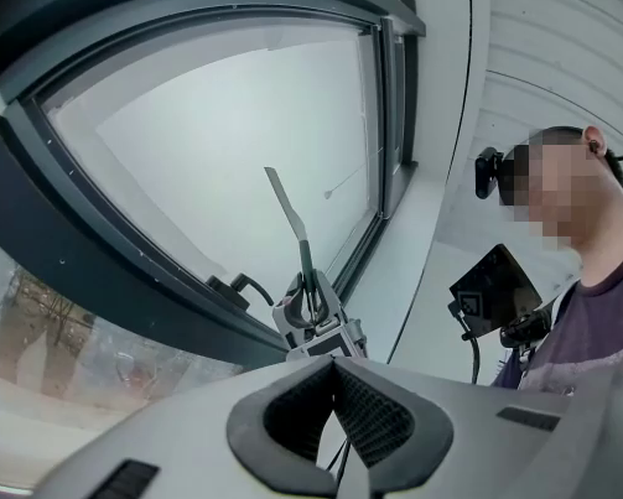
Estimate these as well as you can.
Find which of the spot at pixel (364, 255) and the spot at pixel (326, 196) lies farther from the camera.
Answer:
The spot at pixel (364, 255)
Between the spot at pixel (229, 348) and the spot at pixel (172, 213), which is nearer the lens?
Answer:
The spot at pixel (172, 213)
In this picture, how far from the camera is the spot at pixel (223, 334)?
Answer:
345 millimetres
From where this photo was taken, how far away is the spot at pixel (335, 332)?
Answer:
206 millimetres
